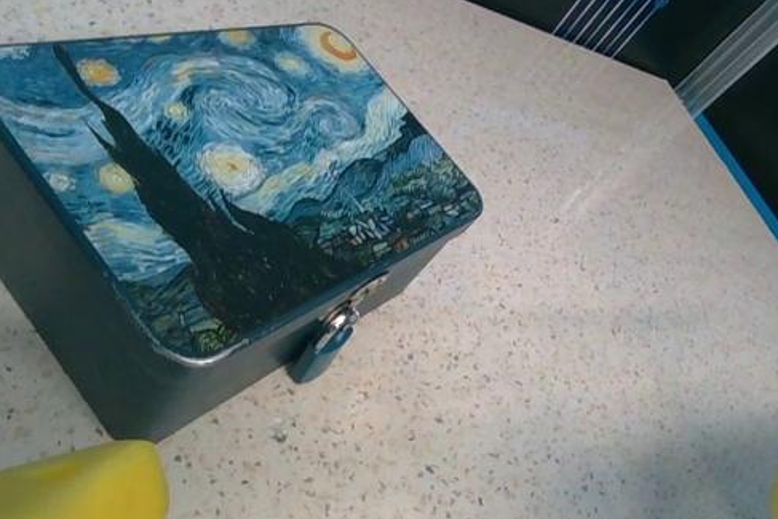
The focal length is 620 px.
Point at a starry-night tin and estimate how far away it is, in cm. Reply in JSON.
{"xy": [194, 205], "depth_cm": 20.7}
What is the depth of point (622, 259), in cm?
49.8
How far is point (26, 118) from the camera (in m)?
0.190
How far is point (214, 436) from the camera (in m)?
0.241
